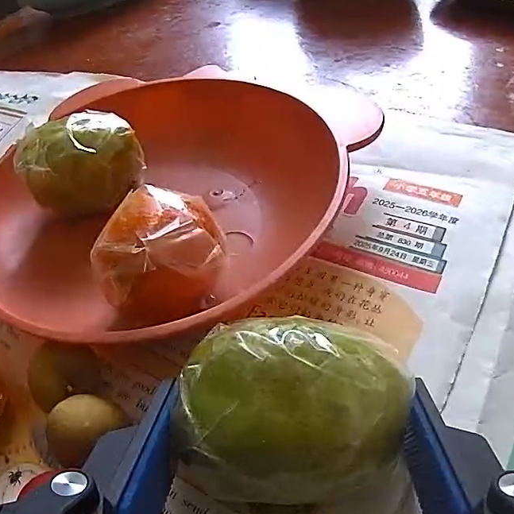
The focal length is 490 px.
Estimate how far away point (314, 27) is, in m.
0.295
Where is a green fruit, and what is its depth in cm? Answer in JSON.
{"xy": [290, 411], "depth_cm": 9.3}
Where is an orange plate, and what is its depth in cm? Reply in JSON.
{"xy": [264, 160], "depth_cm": 19.0}
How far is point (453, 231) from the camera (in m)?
0.161
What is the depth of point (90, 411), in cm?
11.5
